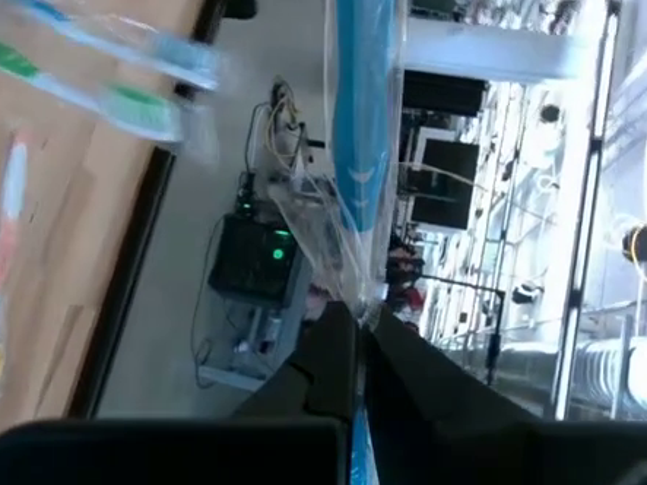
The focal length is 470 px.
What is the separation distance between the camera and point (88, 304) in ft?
1.457

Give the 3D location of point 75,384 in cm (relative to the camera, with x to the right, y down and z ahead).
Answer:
(-23.9, 13.7, 44.8)

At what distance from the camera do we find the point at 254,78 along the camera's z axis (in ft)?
9.347

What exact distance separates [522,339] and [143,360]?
10.745ft

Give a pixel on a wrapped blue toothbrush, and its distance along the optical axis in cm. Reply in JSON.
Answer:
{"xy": [364, 108], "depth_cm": 9.9}

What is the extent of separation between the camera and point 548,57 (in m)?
3.950

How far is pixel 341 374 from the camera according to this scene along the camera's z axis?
2.77 inches

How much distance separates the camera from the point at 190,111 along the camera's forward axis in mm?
177

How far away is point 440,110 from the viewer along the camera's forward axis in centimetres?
405.7

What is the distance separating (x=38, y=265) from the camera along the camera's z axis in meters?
0.372

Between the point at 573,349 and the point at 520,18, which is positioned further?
the point at 520,18

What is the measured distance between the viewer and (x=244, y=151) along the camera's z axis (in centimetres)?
289.1

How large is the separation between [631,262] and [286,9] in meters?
3.019

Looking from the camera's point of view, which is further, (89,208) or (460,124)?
(460,124)

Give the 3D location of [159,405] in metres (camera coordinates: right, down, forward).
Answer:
(-0.851, 0.845, 2.438)

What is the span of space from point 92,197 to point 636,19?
4.808 meters

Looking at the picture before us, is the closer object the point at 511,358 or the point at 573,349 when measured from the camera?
the point at 573,349

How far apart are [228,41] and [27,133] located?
7.627 ft
